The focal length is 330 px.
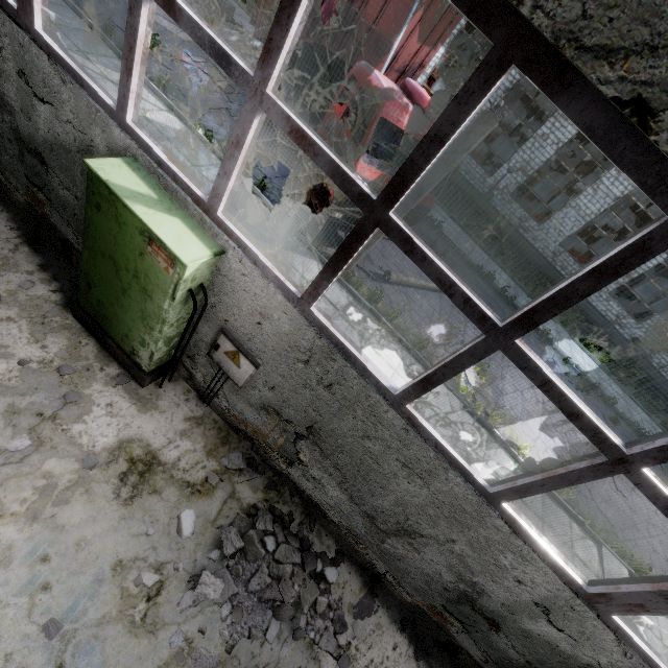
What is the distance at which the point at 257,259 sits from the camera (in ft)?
10.8

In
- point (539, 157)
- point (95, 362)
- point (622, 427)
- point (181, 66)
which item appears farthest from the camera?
point (539, 157)

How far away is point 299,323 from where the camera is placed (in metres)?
3.35

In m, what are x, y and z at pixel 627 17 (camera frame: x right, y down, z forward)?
(1.34, -1.45, 1.53)

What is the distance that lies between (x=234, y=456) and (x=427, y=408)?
4.82 metres

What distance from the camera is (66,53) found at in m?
3.37

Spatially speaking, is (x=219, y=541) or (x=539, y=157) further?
(x=539, y=157)

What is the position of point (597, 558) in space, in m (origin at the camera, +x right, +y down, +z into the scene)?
(6.58, 5.61, 8.34)

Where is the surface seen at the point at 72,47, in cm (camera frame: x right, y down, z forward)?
(-636, -697, 812)

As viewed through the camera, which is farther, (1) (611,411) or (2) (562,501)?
(1) (611,411)

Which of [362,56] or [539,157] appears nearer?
[362,56]

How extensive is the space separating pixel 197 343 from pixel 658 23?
15.0 feet

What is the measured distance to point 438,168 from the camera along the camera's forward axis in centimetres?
704

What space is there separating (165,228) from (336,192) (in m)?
5.49

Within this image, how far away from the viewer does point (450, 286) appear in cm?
250

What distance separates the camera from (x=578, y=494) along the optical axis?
9547mm

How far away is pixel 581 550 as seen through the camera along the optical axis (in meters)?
8.17

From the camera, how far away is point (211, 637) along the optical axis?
3.60 meters

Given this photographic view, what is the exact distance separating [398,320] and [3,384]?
312 inches

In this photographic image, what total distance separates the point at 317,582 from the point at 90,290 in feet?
15.6

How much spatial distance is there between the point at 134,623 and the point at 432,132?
5.09 meters

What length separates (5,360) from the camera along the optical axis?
395 cm

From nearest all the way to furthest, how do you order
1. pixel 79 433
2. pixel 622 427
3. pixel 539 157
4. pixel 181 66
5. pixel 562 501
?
pixel 79 433, pixel 562 501, pixel 181 66, pixel 622 427, pixel 539 157
